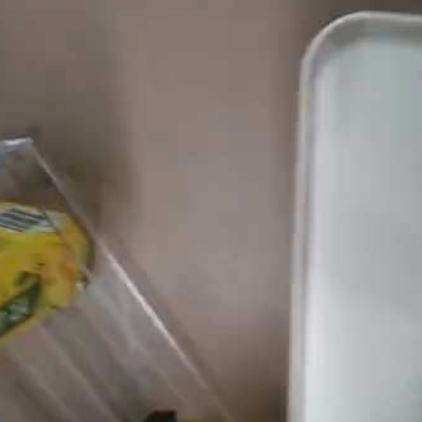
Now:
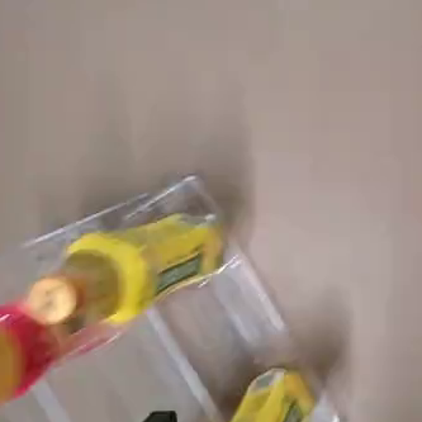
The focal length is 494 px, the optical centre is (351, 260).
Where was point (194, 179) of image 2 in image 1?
[25, 143]
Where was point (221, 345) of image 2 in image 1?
[101, 396]
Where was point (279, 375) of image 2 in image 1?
out of view
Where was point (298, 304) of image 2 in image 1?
[216, 338]
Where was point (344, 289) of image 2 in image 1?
[286, 317]
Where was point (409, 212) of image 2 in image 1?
[389, 201]
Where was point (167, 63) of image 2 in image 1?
out of view
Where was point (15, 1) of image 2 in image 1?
out of view
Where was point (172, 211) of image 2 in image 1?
out of view
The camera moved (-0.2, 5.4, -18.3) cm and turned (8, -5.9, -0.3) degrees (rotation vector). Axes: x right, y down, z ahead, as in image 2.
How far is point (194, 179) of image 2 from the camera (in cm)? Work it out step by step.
Match in image 1: (25, 143)
Lens distortion: too large to triangulate
Depth by eye ~ 50.5 cm
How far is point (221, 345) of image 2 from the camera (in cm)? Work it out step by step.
Match in image 1: (101, 396)
Lens distortion: small
Corrected for the turn = (101, 396) rotated by (-8, 5.9, 0.3) degrees = (151, 464)
Disparity in y = 464 - 345 = 119 px
Pixels from centre = 464 - 260 = 204 px
Depth = (focal length * move down - pixels from centre * move ahead) / disparity = (494 * 5.4 - 204 * (-18.3)) / 119 = (2667.6 - (-3733.2)) / 119 = 6400.8 / 119 = 53.8 cm
